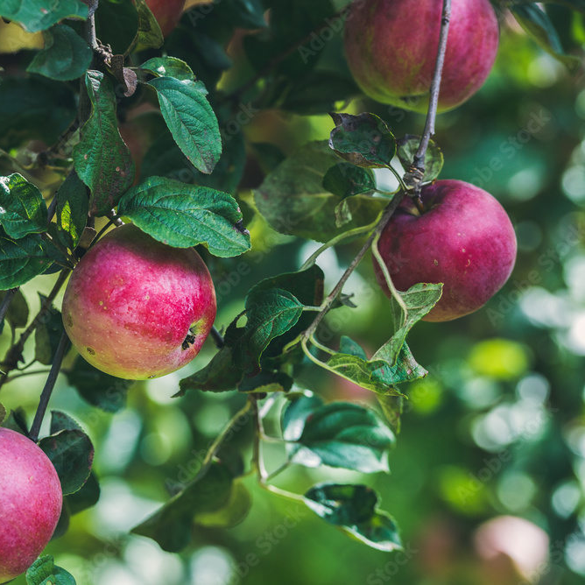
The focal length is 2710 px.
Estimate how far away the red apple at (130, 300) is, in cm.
111.4
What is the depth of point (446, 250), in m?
1.150
